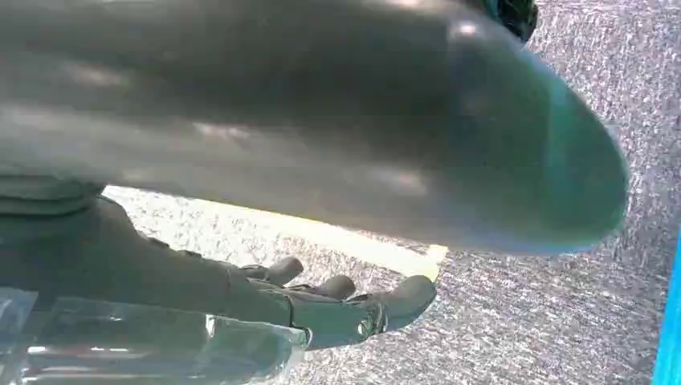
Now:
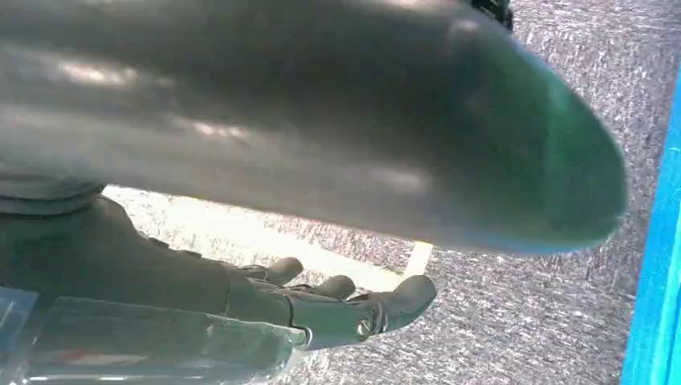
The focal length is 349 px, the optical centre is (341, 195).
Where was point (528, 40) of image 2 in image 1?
[553, 24]
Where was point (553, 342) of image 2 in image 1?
[580, 322]
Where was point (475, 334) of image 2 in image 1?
[500, 313]
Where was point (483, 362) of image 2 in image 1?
[508, 342]
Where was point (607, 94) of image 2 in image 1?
[636, 76]
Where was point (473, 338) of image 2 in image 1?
[497, 318]
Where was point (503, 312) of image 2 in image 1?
[529, 292]
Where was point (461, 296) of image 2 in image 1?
[485, 276]
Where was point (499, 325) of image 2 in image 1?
[523, 305]
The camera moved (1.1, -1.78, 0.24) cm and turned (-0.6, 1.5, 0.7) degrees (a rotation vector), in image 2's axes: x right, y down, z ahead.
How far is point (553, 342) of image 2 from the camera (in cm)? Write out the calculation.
Same point in image 1: (580, 322)
Lens distortion: small
Corrected for the turn = (580, 322) rotated by (0.6, -1.5, -0.7) degrees = (567, 313)
Shift in y = 313 - 342 = -29 px
Pixels from centre = 313 - 195 = 118 px
Depth = (focal length * move down - pixels from centre * move ahead) / shift = (349 * (-1.78) - 118 * 0.24) / (-29) = (-621.22 - 28.32) / (-29) = -649.54 / (-29) = 22.4 cm
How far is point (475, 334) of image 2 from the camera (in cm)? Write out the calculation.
Same point in image 1: (500, 313)
Lens distortion: small
Corrected for the turn = (500, 313) rotated by (0.6, -1.5, -0.7) degrees = (490, 306)
Shift in y = 306 - 334 = -28 px
Pixels from centre = 306 - 195 = 111 px
Depth = (focal length * move down - pixels from centre * move ahead) / shift = (349 * (-1.78) - 111 * 0.24) / (-28) = (-621.22 - 26.64) / (-28) = -647.86 / (-28) = 23.1 cm
